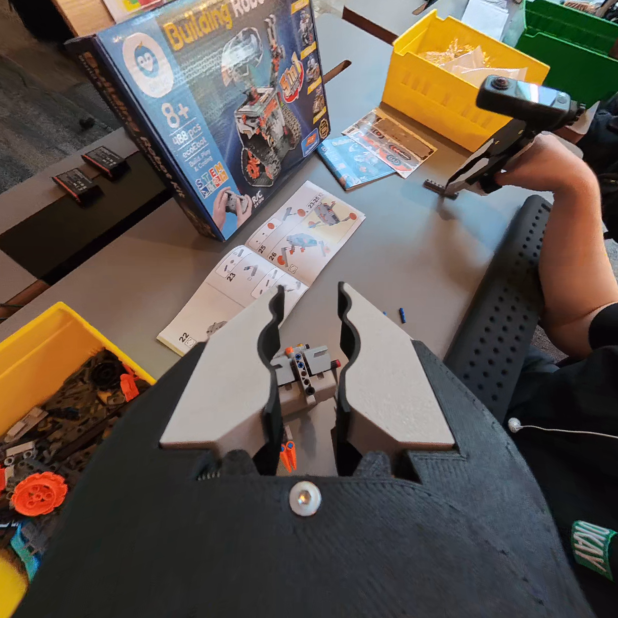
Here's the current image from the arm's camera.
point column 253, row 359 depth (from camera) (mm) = 87
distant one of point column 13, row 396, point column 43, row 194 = point column 43, row 194
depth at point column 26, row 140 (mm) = 1334
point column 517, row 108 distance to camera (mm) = 361
